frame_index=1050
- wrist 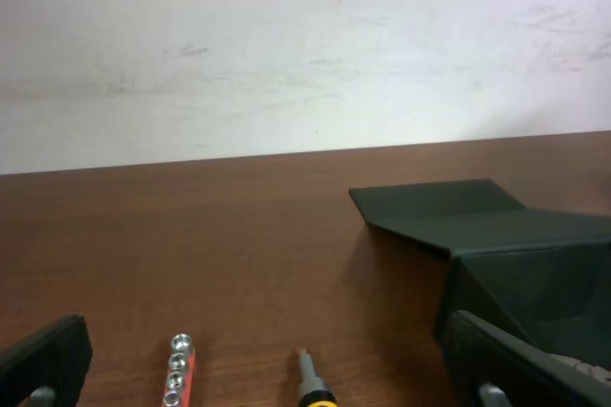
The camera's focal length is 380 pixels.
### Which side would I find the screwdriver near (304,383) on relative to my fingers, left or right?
right

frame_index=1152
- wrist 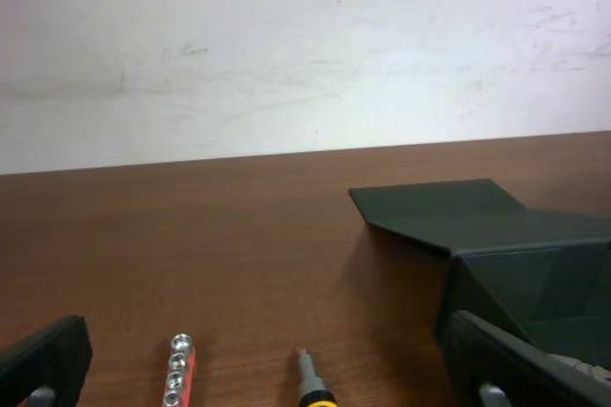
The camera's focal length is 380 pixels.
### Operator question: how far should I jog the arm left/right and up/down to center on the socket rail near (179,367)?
60 millimetres left, 142 millimetres down

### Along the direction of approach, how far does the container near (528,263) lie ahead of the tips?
about 157 millimetres

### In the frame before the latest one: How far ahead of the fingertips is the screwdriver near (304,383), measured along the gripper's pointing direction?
about 99 millimetres

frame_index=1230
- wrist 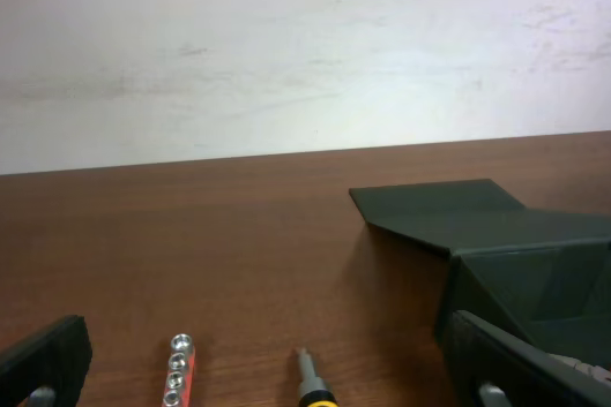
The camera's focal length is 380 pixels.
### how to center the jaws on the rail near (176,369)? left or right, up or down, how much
61 millimetres left, 142 millimetres down

